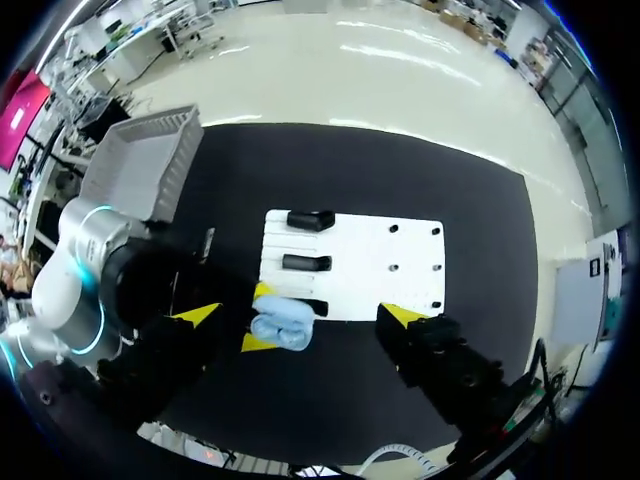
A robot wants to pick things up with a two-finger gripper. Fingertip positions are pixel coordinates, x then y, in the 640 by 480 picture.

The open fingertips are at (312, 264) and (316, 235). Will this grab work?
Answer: No

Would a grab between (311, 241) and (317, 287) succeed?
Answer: Yes

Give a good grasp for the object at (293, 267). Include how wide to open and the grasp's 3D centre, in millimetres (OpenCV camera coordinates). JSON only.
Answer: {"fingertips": [[305, 278], [308, 250]], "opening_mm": 41, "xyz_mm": [-2, 43, 297]}

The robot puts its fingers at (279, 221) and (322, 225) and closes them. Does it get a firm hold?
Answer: No

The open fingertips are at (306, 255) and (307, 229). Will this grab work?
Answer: No

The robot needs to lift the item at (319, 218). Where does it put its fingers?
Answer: [[309, 238], [311, 209]]

